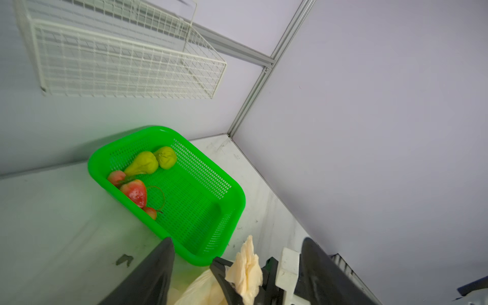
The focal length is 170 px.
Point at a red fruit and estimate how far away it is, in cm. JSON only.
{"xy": [133, 188], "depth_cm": 43.0}
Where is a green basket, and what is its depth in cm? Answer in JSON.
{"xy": [202, 210], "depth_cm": 54.9}
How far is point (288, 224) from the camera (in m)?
0.71
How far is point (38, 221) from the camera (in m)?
0.35
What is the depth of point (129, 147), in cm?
48.0
